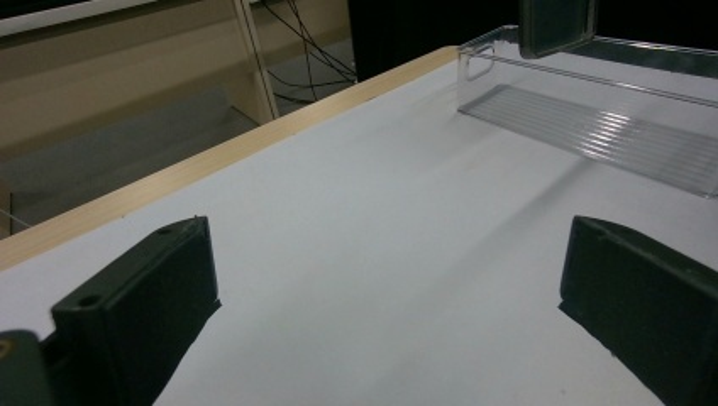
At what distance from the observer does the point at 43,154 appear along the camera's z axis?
77.06 inches

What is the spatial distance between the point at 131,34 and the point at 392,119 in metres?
1.31

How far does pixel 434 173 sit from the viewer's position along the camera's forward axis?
35.5 centimetres

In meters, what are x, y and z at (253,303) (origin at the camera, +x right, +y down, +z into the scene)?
(-0.075, 0.071, 0.261)

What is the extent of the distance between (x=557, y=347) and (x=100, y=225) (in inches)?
16.64

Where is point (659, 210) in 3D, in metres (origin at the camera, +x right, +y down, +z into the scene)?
(0.237, 0.006, 0.287)

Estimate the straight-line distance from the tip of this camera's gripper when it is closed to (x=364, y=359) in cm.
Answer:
13.7

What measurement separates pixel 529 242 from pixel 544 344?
8.3cm

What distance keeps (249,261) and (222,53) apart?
1478 millimetres

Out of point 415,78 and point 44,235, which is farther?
point 415,78

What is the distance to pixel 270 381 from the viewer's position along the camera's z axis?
0.709 feet

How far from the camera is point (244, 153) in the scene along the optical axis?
0.46 metres

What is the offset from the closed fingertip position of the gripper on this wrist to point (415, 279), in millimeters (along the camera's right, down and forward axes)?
(31, 47, 147)

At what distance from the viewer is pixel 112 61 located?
131.0cm

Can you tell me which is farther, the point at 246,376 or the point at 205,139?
the point at 205,139

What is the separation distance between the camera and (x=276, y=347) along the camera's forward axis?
0.23m

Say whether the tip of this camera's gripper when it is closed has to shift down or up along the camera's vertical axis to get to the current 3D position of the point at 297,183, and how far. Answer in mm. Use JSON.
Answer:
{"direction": "up", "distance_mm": 27}

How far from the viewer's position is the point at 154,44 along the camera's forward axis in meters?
1.36

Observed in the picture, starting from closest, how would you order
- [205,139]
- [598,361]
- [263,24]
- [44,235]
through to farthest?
[598,361] < [44,235] < [263,24] < [205,139]

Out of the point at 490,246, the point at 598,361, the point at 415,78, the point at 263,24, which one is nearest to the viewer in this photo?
the point at 598,361

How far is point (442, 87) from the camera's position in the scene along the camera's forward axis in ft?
1.66

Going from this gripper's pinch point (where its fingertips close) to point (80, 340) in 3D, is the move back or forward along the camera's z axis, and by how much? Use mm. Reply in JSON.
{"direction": "back", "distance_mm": 55}

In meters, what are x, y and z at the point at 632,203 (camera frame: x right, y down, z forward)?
(0.222, 0.000, 0.296)

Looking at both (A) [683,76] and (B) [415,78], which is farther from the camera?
(B) [415,78]

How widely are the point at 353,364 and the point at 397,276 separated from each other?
71 millimetres

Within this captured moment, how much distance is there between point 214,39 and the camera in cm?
147.5

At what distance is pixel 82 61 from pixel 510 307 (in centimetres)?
157.0
